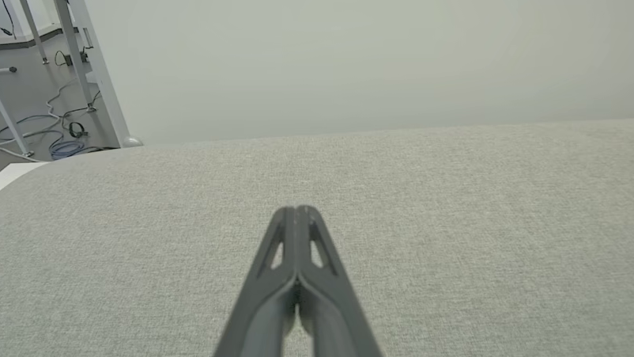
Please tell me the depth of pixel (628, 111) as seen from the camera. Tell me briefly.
It's roughly 705 mm from the lens.
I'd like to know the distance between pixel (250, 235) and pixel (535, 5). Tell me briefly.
About 575 mm.
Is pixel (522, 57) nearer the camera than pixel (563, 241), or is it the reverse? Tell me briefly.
Should be pixel (563, 241).
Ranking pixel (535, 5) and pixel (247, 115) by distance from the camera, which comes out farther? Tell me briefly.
Pixel (247, 115), it's more distant.
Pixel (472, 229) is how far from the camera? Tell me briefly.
Maybe 313 mm.
